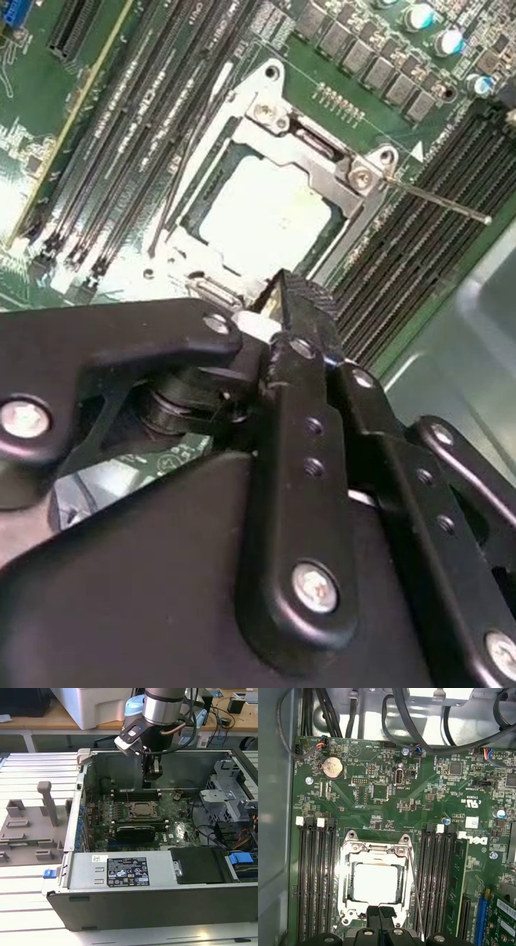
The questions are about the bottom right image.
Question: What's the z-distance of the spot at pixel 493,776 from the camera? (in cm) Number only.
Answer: 25.3

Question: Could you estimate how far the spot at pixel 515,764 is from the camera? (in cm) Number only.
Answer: 25.6

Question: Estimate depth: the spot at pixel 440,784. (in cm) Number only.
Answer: 25.2

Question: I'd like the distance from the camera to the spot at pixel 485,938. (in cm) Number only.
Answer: 24.7

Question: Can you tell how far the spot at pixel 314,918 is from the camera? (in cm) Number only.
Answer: 24.8

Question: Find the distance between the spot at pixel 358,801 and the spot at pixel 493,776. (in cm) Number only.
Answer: 14.0

